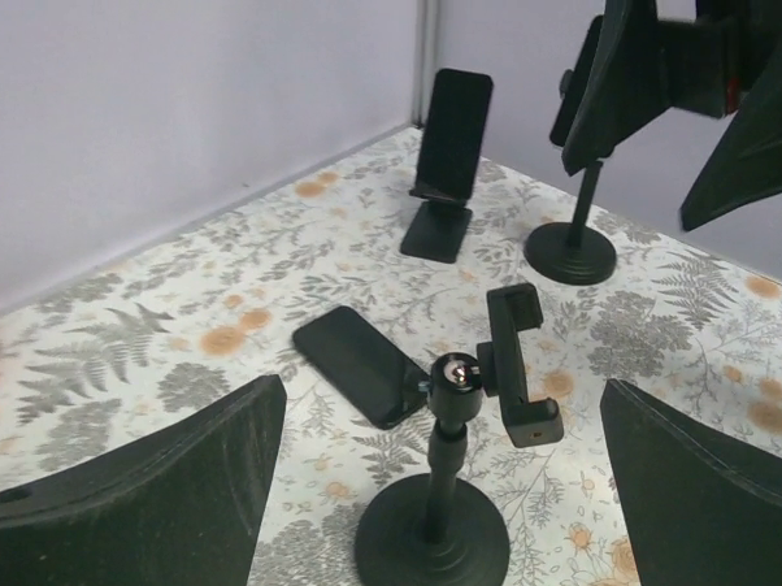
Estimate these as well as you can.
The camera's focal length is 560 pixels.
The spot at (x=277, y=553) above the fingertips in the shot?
no
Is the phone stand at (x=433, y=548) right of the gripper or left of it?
left
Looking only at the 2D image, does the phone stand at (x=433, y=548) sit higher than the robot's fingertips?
no
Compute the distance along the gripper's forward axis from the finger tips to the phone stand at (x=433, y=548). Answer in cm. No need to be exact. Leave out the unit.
5
